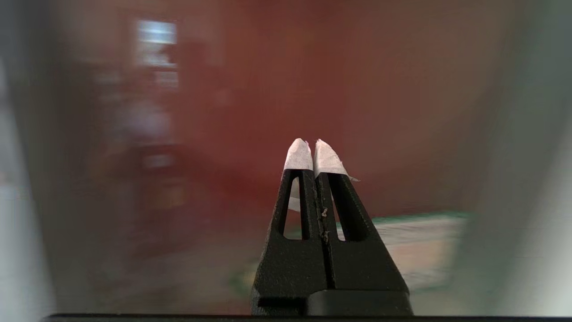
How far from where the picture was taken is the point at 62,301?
0.973ft

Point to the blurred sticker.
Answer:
(424, 242)

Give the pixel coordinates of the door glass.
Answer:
[401,89]
